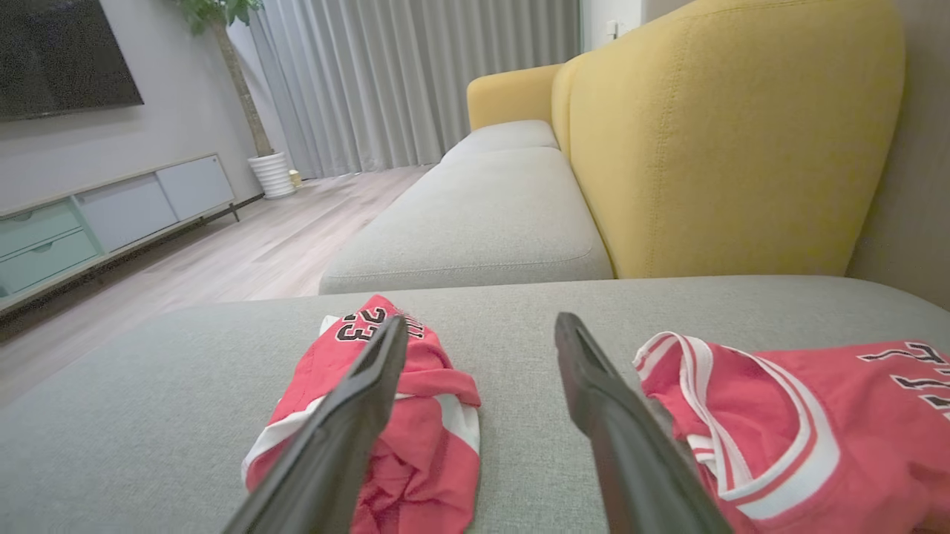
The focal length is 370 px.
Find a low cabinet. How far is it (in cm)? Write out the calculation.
Position in the image: (111, 216)
Endpoints: (89, 188), (118, 254)
Size in pixels = sqrt((118 - 89)^2 + (254 - 188)^2) = 72 px
Real size ≈ 35.5 cm
Depth = focal length * real size / size in pixels = 370 * 35.5 / 72 = 182.4 cm
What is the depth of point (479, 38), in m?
3.202
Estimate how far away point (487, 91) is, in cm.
261.4
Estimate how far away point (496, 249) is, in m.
0.657
